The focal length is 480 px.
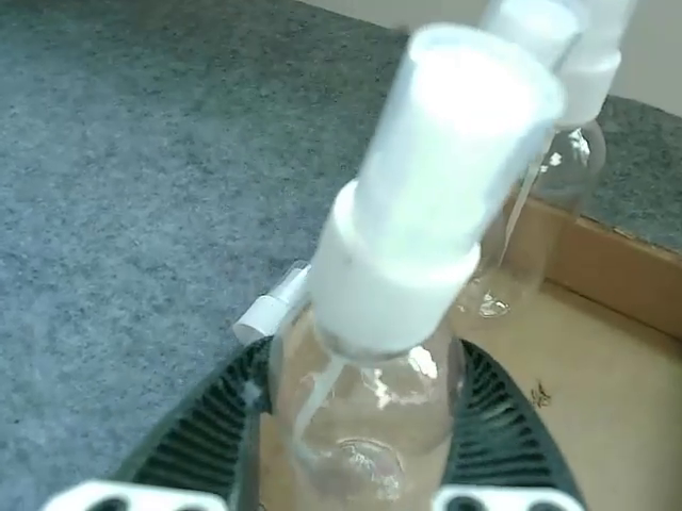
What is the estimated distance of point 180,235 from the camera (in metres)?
0.24

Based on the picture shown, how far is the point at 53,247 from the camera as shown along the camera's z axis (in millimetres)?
233

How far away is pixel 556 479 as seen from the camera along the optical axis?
0.08 meters

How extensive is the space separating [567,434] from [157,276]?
18.6 centimetres

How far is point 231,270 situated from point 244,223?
1.18 inches

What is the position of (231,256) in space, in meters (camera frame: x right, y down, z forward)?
(-0.059, 0.000, 0.231)

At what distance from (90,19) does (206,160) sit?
195mm

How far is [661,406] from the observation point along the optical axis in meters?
0.19

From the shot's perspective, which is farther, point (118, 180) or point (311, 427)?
point (118, 180)

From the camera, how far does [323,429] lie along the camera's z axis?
4.31 inches

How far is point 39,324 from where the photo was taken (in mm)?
207

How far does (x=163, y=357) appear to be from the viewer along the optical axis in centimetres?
19.9

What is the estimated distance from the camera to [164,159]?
0.27 meters

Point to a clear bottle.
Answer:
[368,411]

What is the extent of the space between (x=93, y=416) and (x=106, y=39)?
28.3 centimetres

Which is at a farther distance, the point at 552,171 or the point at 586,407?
the point at 586,407

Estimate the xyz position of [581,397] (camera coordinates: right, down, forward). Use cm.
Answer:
(9.0, 5.6, 19.1)

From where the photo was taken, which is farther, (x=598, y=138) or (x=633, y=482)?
(x=633, y=482)
